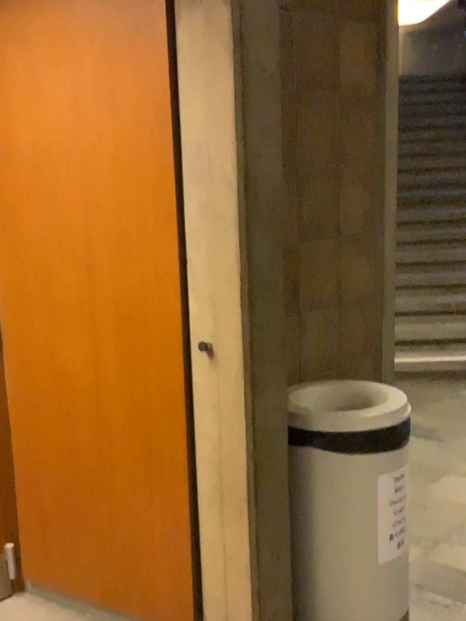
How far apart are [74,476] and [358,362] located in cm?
122

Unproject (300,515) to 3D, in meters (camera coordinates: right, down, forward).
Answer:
(0.21, 0.63, 2.50)

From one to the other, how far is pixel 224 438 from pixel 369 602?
0.79 m

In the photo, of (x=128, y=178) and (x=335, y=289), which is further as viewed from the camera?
(x=335, y=289)

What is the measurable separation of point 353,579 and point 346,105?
1.67 meters

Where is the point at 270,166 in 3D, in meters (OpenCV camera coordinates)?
(0.10, -0.39, 2.23)

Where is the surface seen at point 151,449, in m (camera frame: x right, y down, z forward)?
(-0.25, 0.43, 2.49)

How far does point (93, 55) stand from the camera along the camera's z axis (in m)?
2.37

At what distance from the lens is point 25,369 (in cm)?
272

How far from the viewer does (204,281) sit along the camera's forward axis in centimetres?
228

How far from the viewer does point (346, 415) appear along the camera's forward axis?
2529mm

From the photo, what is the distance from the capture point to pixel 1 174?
265 centimetres

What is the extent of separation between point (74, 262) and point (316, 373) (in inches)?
42.4

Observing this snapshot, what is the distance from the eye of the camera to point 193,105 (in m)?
2.24

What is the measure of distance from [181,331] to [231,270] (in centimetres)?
28

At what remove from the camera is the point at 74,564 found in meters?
2.74

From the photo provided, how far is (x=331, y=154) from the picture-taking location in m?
3.01

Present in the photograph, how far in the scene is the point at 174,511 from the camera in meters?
2.46

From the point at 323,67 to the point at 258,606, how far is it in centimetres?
182
